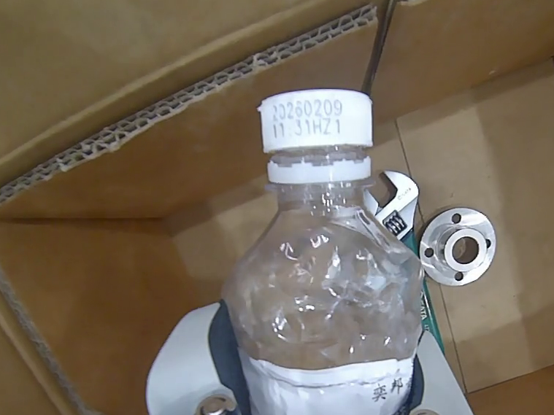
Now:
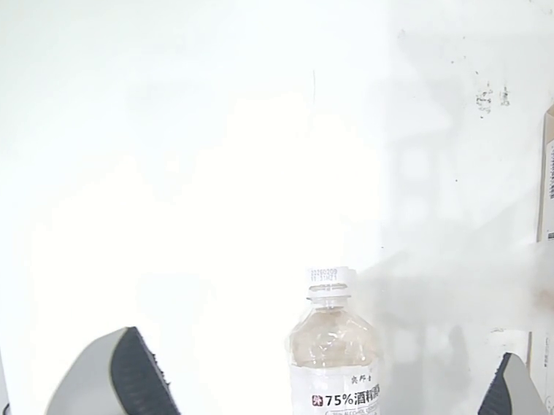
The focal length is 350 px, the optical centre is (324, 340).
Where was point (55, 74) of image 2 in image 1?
out of view
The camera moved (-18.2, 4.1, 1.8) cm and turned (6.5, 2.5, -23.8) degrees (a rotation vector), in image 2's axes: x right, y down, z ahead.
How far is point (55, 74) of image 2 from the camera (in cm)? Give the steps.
Match in image 1: out of view, so can't triangulate
Depth: about 24.8 cm
